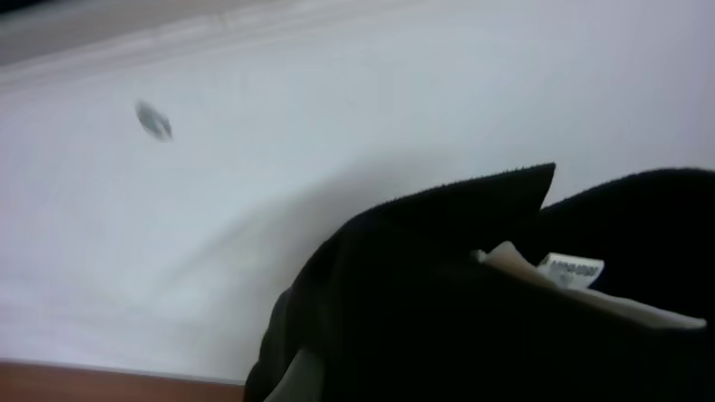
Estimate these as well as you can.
depth to the point at 163,161 (m): 0.21
nearest pick (the point at 591,143, the point at 108,243): point at 591,143
the point at 75,77/the point at 332,332 closer to camera: point at 332,332
the point at 175,144 camera depth (m): 0.20
the point at 114,298 camera distance (m): 0.34
